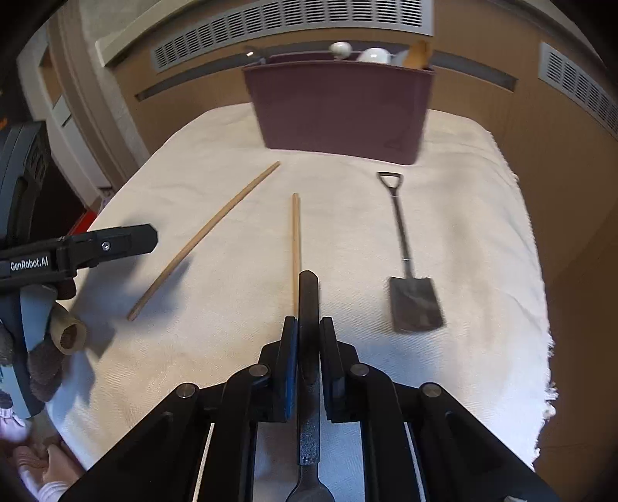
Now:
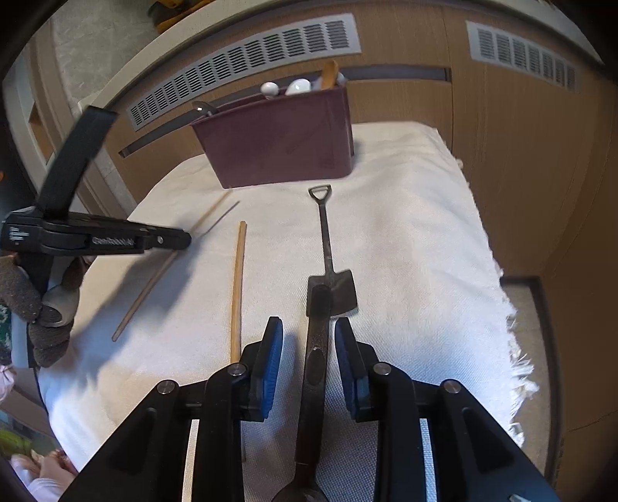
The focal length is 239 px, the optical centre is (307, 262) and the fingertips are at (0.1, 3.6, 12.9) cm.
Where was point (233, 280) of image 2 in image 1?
[287, 263]
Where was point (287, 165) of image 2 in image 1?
[352, 138]
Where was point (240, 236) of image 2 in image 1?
[294, 211]
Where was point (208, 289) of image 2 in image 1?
[254, 269]
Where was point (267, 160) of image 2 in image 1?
[327, 126]
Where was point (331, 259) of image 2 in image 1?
[409, 261]
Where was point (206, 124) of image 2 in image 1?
[258, 72]
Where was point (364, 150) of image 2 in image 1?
[426, 138]
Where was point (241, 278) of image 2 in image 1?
[298, 263]
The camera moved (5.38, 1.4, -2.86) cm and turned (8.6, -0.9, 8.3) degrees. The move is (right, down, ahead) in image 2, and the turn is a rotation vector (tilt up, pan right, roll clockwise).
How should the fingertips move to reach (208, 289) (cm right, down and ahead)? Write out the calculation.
Same point in image 1: (254, 269)
Lens distortion: too large to triangulate
Depth by eye ≈ 18.4 cm
Right of the camera ≈ -8.1 cm
Down from the camera ≈ 2.2 cm
From the fingertips = (right, down, depth) − fingertips = (-8.1, 2.2, 18.4) − (0.1, 3.6, 12.9) = (-8.2, -1.4, 5.5) cm
If I closed now, would that point be between the fingertips? no
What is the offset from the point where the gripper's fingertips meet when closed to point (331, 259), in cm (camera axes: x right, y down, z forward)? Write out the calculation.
Same point in image 1: (409, 261)
Lens distortion: too large to triangulate
Depth by eye ≈ 17.5 cm
Right of the camera = (x − centre x) × depth / focal length = (331 − 307) × 17.5 / 239 = 1.8 cm
Down from the camera = (y − centre y) × depth / focal length = (259 − 262) × 17.5 / 239 = -0.2 cm
From the fingertips = (right, down, depth) − fingertips = (1.8, -0.2, 17.5) − (0.1, 3.6, 12.9) = (1.7, -3.8, 4.6) cm
If I closed now, would that point be between the fingertips? no
